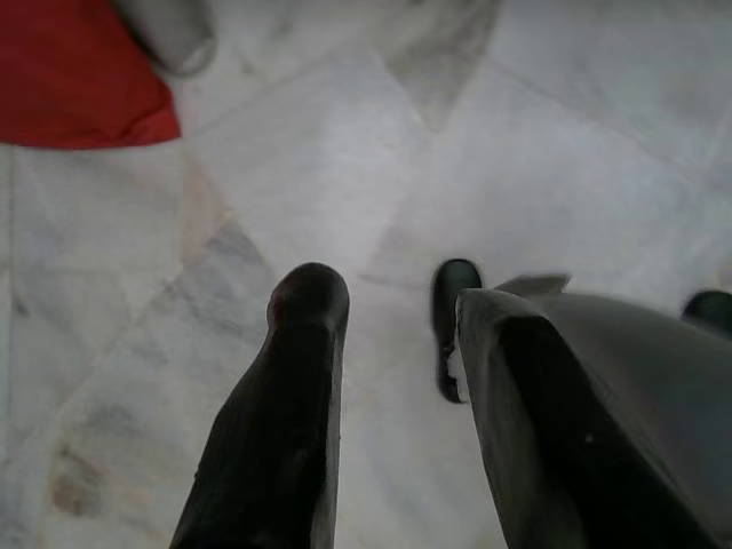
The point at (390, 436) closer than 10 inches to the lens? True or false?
false
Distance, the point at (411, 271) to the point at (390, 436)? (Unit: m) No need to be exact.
0.24 meters
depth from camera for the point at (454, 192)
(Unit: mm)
621 millimeters
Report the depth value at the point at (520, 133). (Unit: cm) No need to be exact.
60 centimeters
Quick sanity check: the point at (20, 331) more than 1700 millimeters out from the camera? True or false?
false
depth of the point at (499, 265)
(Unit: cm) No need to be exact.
62 centimeters
